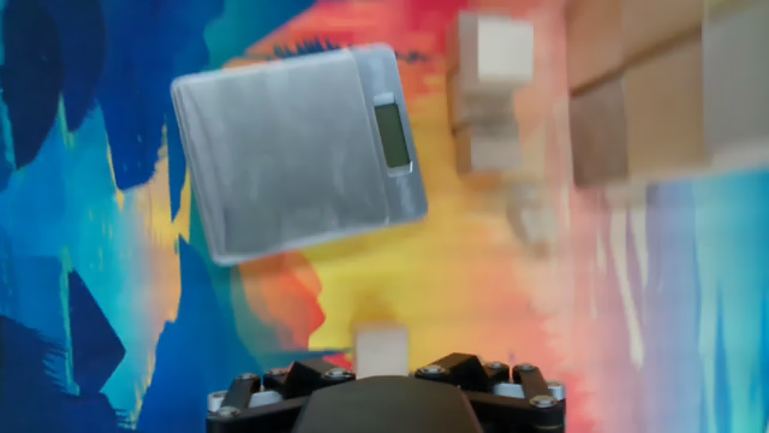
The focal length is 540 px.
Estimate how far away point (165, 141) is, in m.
0.308
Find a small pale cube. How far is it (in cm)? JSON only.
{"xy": [382, 349], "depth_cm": 29.6}
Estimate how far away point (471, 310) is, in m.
0.337
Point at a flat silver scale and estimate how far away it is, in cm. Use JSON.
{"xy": [294, 149], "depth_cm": 30.6}
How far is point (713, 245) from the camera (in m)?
0.366
